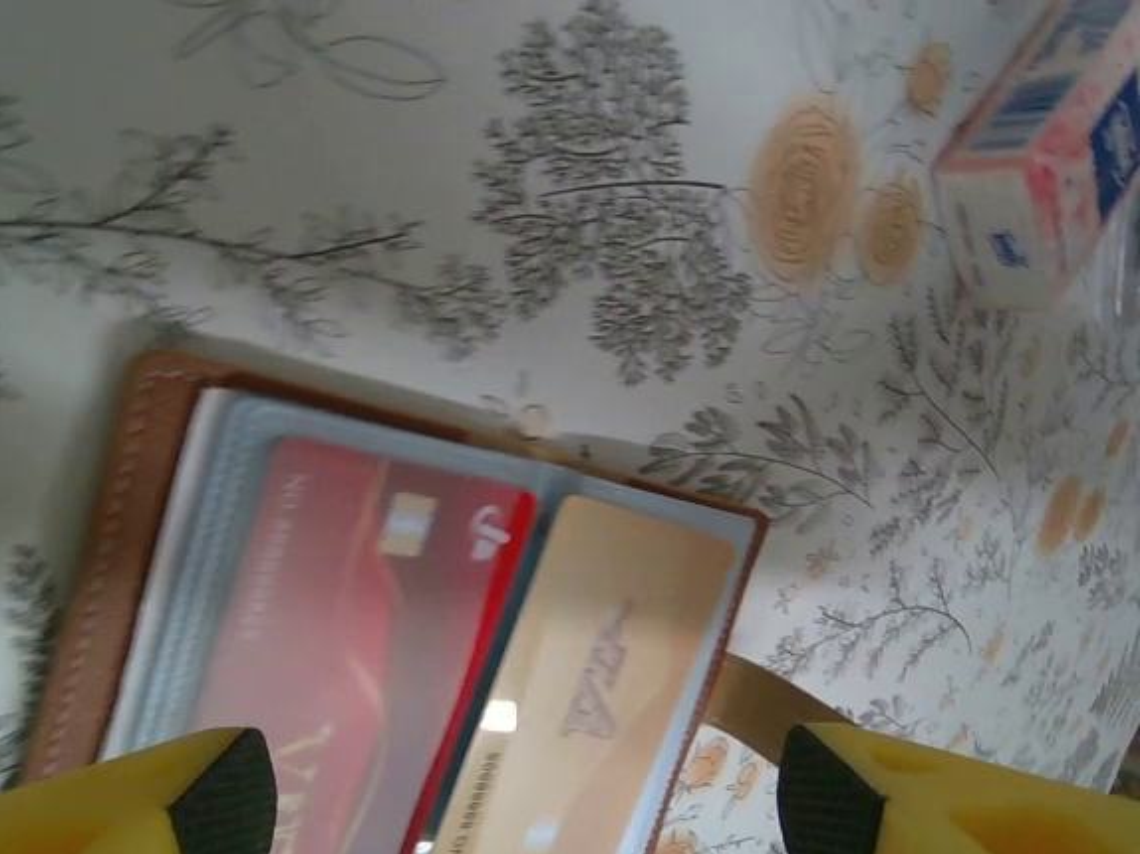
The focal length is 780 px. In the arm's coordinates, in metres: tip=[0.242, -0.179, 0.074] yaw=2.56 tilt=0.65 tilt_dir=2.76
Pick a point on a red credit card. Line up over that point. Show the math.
Red credit card: pixel (358, 664)
Where the gripper would land: (355, 613)
Gap right in the picture ~ -0.001 m
Gap up in the picture ~ -0.010 m
Picture right, in the arm's axes = (cos(yaw), sin(yaw)) = (cos(2.56), sin(2.56)) = (-0.836, 0.549)
Picture up, in the arm's axes = (-sin(yaw), cos(yaw)) = (-0.549, -0.836)
Move = gap right * picture right + gap up * picture up = -0.001 * (-0.836, 0.549) + (-0.010) * (-0.549, -0.836) = (0.006, 0.008) m
Goal = tip + move = (0.242, -0.179) + (0.006, 0.008) = (0.248, -0.171) m
Length of the move = sqrt(0.006**2 + 0.008**2) = 0.010 m
Lined up to begin with (within 0.02 m)? 0.010 < 0.02, so yes
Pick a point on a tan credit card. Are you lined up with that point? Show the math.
Tan credit card: pixel (600, 686)
Where the gripper would land: (355, 613)
Gap right in the picture ~ 0.055 m
Gap up in the picture ~ -0.037 m
Picture right, in the arm's axes = (cos(yaw), sin(yaw)) = (cos(2.56), sin(2.56)) = (-0.836, 0.549)
Picture up, in the arm's axes = (-sin(yaw), cos(yaw)) = (-0.549, -0.836)
Move = gap right * picture right + gap up * picture up = 0.055 * (-0.836, 0.549) + (-0.037) * (-0.549, -0.836) = (-0.026, 0.061) m
Goal = tip + move = (0.242, -0.179) + (-0.026, 0.061) = (0.216, -0.118) m
Length of the move = sqrt((-0.026)**2 + 0.061**2) = 0.066 m
Lined up (within 0.02 m)? 0.066 >= 0.02, so no
